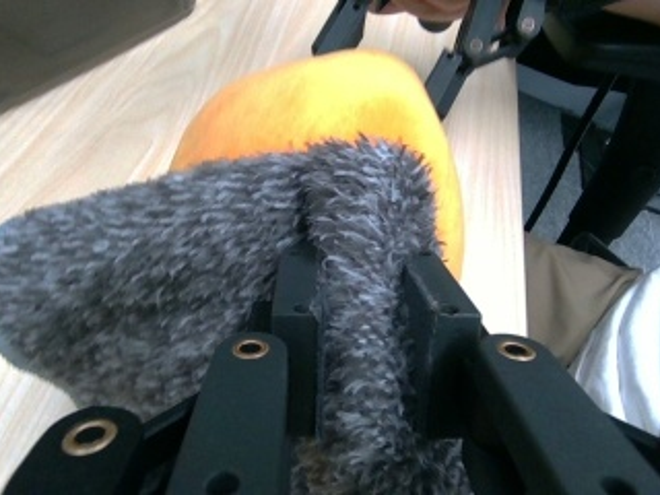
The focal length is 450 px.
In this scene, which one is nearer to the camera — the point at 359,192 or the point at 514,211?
the point at 359,192

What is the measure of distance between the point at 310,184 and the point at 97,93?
247 millimetres

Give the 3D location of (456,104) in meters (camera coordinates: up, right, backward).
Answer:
(0.106, 0.093, -0.333)

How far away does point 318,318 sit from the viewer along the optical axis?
7.5 centimetres

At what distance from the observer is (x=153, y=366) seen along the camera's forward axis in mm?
88

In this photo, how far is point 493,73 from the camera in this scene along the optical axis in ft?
1.193

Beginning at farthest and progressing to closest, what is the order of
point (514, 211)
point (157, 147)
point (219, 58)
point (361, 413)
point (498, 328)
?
point (219, 58) → point (514, 211) → point (157, 147) → point (498, 328) → point (361, 413)

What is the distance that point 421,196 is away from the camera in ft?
0.325

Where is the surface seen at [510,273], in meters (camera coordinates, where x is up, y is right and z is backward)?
(-0.015, 0.102, -0.257)

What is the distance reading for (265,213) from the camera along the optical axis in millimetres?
90

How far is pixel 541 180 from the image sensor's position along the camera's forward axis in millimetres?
1308

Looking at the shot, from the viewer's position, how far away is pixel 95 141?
0.836 ft

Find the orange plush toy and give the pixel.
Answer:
[312,102]

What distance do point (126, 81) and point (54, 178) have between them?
0.287 ft

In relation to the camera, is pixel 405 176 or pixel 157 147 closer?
pixel 405 176

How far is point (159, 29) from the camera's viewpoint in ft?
1.045

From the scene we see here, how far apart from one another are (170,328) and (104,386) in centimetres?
1.8

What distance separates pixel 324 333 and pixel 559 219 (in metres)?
1.314
